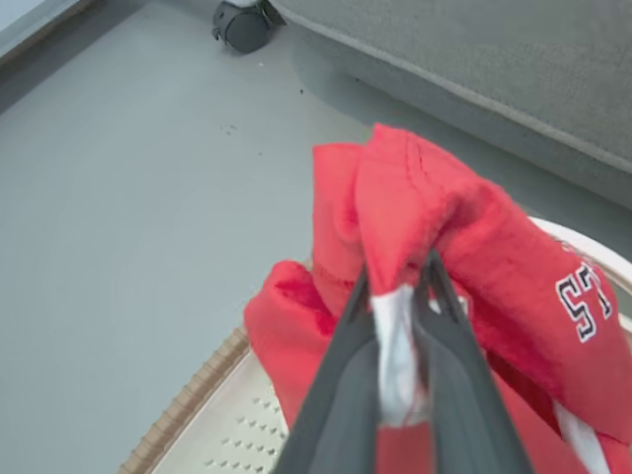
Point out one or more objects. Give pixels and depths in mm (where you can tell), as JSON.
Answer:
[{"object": "jersey", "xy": [496, 267]}, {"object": "caster", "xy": [241, 19], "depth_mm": 519}]

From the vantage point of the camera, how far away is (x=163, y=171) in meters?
0.480

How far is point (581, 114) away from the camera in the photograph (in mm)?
253

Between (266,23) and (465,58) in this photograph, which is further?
(266,23)

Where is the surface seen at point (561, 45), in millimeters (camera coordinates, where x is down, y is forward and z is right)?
(-110, 227, 139)

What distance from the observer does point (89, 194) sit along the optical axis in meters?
0.484

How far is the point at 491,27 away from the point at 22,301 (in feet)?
1.503

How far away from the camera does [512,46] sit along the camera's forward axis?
0.823 ft

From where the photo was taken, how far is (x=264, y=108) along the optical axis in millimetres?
498

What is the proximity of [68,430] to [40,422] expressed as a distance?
0.027 metres

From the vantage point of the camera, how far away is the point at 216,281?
1.350 ft

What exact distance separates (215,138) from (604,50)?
1.250 ft

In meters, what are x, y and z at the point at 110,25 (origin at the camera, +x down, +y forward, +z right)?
(-0.278, 0.612, -0.266)

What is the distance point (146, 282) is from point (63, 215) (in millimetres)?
128

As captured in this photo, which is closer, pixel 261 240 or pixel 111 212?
pixel 261 240

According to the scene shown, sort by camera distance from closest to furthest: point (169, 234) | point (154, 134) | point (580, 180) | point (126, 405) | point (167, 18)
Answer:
point (580, 180), point (126, 405), point (169, 234), point (154, 134), point (167, 18)

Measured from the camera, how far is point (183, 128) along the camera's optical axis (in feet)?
1.652

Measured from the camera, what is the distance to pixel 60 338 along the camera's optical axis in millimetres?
415
